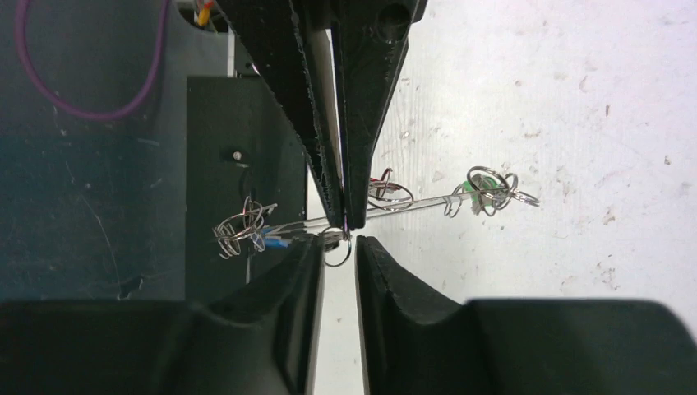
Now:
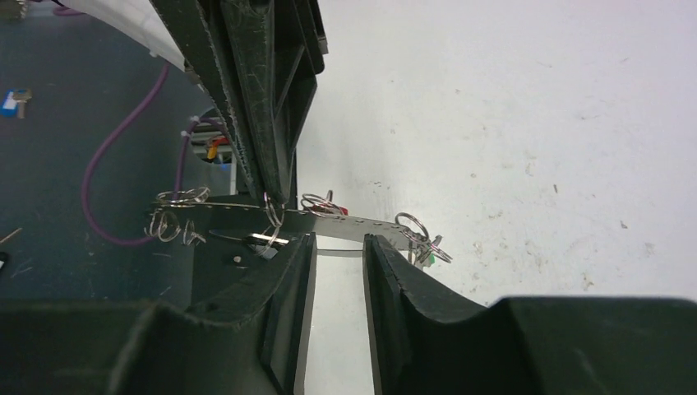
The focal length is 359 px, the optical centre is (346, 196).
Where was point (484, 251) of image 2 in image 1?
[511, 173]
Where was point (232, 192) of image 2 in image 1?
[229, 72]
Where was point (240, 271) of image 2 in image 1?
[241, 169]
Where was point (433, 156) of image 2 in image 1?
[476, 53]
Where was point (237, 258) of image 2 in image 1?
[237, 155]
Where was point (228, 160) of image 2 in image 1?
[223, 29]
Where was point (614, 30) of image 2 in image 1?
out of view
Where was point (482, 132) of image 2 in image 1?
[541, 27]
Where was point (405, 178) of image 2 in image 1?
[439, 77]
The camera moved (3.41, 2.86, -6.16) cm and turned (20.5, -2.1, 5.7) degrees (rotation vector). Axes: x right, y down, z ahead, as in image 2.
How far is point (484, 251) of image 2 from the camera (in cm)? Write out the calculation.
Match in image 1: (511, 173)
Lens distortion: small
Corrected for the turn = (511, 173) rotated by (-20.5, 2.1, -5.7) degrees = (537, 287)
Shift in x = 537 - 484 = 53 px
Pixels from centre = 537 - 346 = 191 px
Depth = (focal length × move right - pixels from centre × move ahead) / shift = (359 × 3.41 - 191 × (-6.16)) / 53 = (1224.19 - (-1176.56)) / 53 = 2400.75 / 53 = 45.3 cm
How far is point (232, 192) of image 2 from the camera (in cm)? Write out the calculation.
Match in image 1: (229, 72)
Lens distortion: small
Corrected for the turn = (229, 72) rotated by (-20.5, 2.1, -5.7) degrees = (244, 216)
Shift in y = 216 - 192 = 24 px
Pixels from centre = 216 - 196 = 20 px
Depth = (focal length × move down - pixels from centre × move ahead) / shift = (359 × 2.86 - 20 × (-6.16)) / 24 = (1026.74 - (-123.2)) / 24 = 1149.94 / 24 = 47.9 cm
